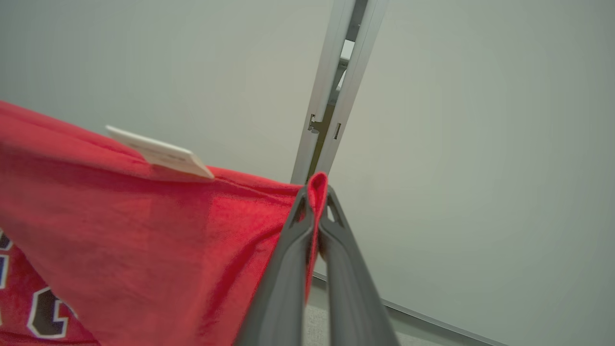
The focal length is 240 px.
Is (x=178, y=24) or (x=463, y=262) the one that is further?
(x=463, y=262)

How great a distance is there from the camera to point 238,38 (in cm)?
45.5

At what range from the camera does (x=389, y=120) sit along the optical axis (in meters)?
0.472

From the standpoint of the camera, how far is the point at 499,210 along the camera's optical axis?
49.9cm

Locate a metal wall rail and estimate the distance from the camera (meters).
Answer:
[337,91], 0.470 meters

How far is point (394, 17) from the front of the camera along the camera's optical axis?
0.404 meters

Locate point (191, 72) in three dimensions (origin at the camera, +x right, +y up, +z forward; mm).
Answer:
(-243, 210, 493)

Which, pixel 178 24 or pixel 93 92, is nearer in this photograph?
pixel 178 24

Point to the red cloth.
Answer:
[144,231]

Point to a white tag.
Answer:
[161,152]

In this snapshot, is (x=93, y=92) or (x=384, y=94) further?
(x=93, y=92)

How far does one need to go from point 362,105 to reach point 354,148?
0.296 feet

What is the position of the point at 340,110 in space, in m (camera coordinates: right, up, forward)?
(0.067, 0.125, 0.483)

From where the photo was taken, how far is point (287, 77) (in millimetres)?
474

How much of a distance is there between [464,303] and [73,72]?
1125 millimetres

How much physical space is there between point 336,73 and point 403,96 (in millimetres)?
136

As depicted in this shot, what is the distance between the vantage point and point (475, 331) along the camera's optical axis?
2.123ft

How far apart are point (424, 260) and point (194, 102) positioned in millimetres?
658

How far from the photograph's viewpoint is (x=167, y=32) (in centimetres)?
46.6

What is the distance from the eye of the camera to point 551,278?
53.6cm
